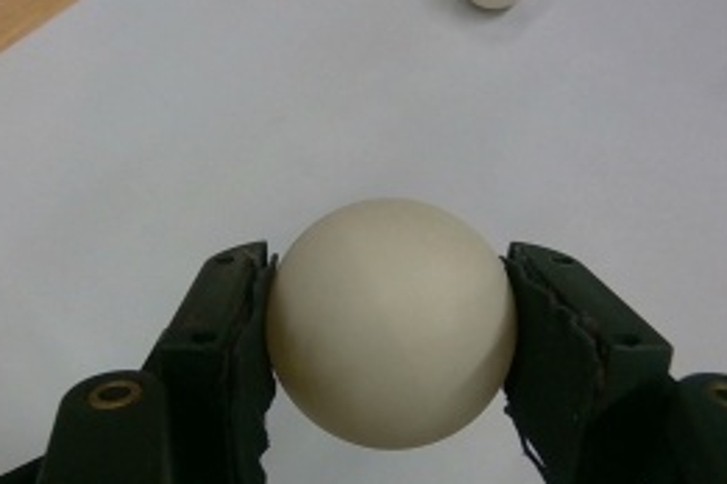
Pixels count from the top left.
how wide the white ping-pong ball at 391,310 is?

33 millimeters

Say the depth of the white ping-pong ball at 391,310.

About 74 millimeters.

